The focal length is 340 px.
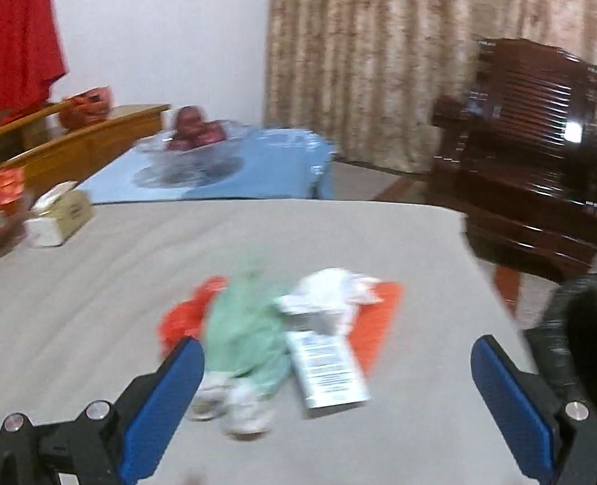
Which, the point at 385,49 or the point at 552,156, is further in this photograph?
the point at 385,49

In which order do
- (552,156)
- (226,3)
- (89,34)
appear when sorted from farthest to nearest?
(226,3) > (552,156) > (89,34)

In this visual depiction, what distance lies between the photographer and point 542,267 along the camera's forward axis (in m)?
1.195

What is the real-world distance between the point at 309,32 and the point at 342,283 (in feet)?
7.841

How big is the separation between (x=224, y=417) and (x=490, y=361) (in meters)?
0.232

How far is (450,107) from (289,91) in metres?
1.550

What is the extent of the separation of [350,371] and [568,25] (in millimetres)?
2146

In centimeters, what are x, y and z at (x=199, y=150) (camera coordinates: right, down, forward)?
(-19.4, -17.7, 63.5)

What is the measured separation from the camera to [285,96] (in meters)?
2.475

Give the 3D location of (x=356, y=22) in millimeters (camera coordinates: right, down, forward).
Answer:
(348, -1479, 1936)

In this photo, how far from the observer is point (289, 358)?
290 millimetres

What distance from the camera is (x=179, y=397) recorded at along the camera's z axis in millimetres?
89

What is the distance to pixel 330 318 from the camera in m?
0.304

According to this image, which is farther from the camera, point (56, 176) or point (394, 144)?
point (394, 144)

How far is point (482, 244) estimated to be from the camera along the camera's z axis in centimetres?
134.0

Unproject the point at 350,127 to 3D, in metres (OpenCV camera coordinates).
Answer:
(0.355, -0.815, 2.309)

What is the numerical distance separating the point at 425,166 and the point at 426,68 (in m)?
0.662

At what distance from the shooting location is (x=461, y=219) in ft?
1.832

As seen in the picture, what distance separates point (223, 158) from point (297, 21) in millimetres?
2063

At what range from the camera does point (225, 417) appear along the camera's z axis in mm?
252

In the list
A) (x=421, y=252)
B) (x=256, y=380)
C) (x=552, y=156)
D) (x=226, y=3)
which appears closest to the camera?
(x=256, y=380)

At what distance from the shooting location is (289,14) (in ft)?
7.116

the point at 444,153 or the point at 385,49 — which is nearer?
the point at 444,153
